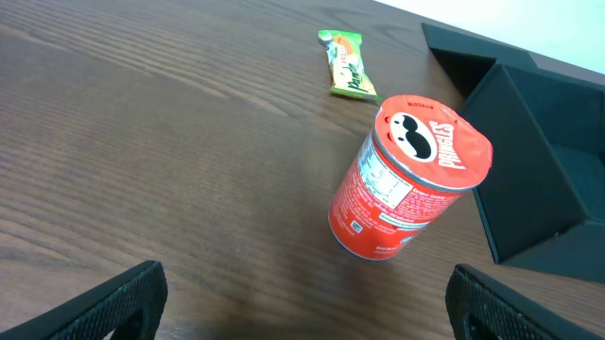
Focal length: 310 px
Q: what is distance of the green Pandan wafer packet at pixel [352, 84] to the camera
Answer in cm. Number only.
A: 32.8
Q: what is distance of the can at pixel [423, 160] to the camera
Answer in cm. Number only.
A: 16.4
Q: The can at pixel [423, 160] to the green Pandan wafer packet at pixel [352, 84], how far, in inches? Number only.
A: 7.3
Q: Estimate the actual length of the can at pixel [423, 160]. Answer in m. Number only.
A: 0.116
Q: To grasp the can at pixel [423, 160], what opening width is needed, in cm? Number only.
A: 6.0
